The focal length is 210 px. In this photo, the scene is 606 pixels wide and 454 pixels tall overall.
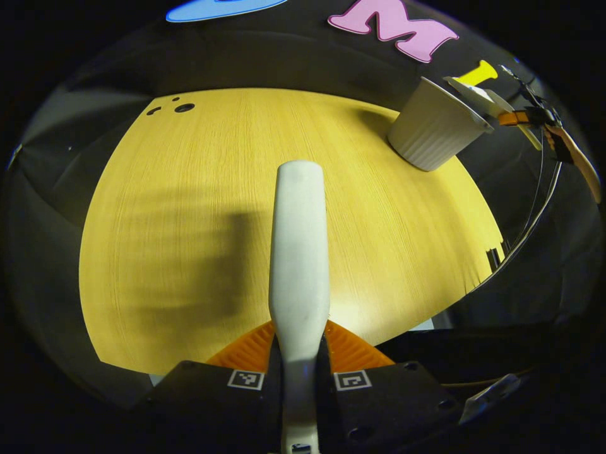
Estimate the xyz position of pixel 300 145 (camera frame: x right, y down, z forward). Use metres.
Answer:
(-0.005, -0.188, 0.383)

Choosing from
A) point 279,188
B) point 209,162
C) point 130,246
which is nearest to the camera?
point 279,188

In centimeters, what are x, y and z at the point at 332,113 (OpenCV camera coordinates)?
(8.5, -36.3, 48.1)

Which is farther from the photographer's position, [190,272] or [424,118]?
[424,118]

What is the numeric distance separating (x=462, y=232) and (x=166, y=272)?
24.22 inches

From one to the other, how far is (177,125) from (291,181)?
0.42 metres

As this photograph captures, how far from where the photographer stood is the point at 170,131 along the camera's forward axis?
33.4 centimetres

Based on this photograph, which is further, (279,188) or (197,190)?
(197,190)

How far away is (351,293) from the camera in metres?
0.27

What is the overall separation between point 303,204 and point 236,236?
0.17 metres

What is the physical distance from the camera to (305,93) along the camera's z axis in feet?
1.68

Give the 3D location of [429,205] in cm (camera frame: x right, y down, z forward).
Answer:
(29.1, -5.6, 39.8)

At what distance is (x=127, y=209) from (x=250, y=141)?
274 mm

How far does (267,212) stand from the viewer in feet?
0.97

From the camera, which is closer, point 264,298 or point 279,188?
point 279,188

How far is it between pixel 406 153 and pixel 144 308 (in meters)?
0.63

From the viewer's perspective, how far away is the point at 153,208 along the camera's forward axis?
25.6cm

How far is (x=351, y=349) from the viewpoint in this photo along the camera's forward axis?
96mm

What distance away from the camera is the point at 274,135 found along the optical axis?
382 millimetres

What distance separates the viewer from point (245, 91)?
46.1 centimetres

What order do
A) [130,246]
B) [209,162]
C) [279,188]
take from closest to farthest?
[279,188] < [130,246] < [209,162]

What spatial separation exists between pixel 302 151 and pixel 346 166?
95mm

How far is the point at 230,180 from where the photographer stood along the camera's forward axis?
30.8 centimetres
